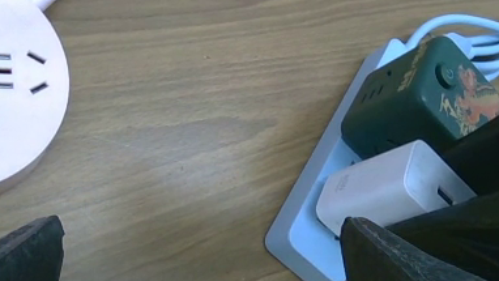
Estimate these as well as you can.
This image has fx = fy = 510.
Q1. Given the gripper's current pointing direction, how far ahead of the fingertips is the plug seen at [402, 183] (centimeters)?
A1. 4.9

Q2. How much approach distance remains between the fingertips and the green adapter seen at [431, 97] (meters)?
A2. 0.103

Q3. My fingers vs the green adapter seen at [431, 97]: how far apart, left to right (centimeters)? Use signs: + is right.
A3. +10.9

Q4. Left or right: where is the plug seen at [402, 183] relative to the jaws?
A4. right

